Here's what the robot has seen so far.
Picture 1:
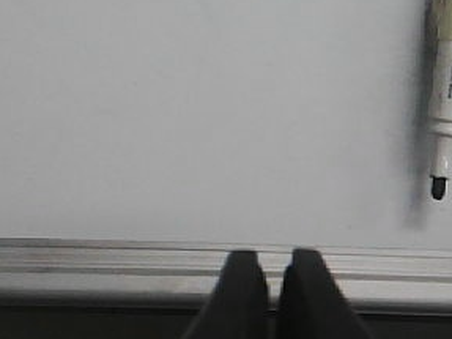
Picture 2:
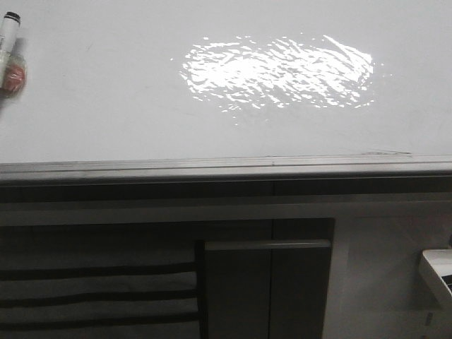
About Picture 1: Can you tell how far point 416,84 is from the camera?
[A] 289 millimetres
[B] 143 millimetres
[A] 289 millimetres
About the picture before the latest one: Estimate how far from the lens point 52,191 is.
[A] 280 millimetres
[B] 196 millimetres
[A] 280 millimetres
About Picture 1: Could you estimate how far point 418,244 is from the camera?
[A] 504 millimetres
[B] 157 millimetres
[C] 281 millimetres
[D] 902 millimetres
[C] 281 millimetres
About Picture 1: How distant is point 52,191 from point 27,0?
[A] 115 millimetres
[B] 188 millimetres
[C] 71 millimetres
[C] 71 millimetres
